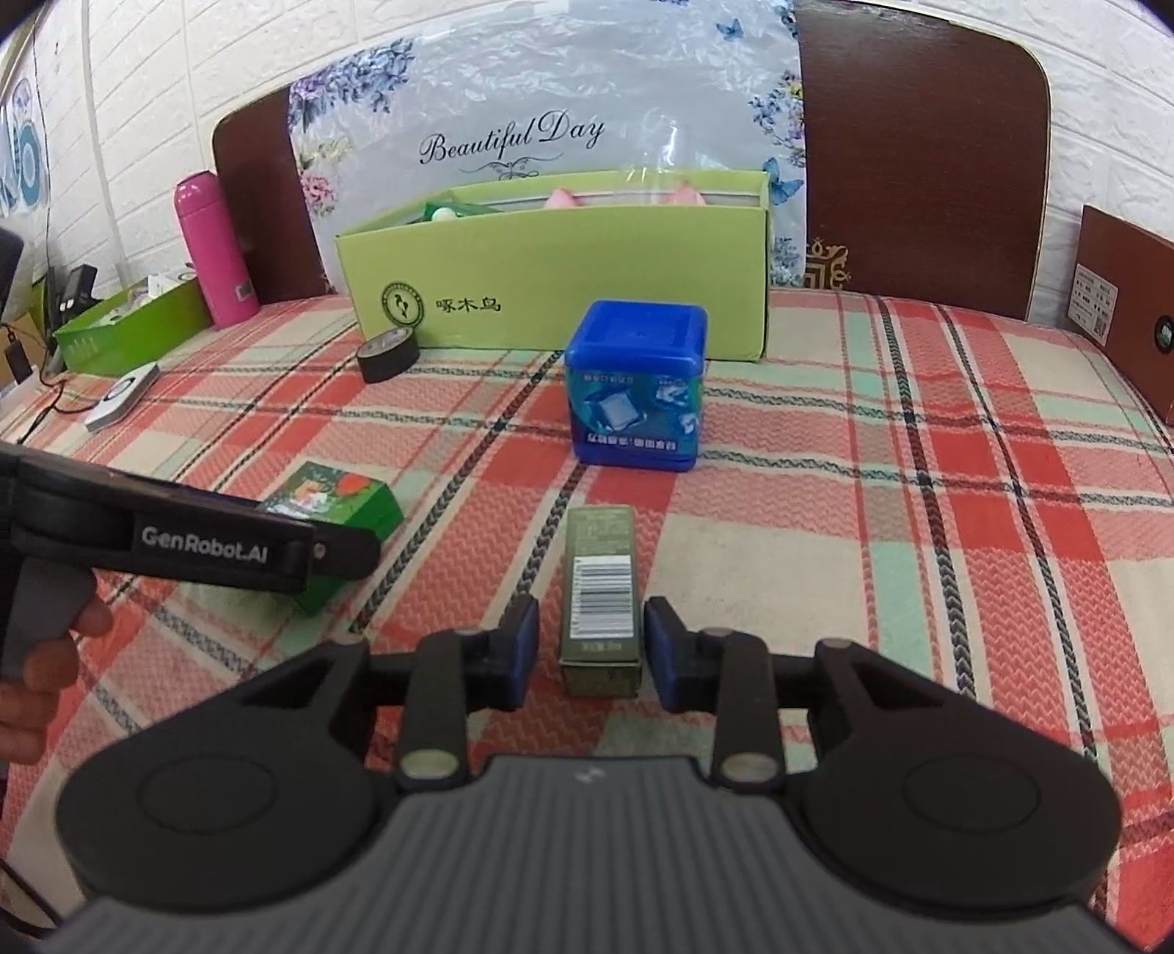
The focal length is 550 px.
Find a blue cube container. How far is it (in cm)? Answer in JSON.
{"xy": [637, 386], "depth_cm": 20.9}
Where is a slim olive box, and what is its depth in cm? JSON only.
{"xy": [602, 601], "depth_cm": 13.2}
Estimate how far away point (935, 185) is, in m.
0.31
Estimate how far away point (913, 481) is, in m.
0.21
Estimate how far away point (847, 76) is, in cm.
28.8
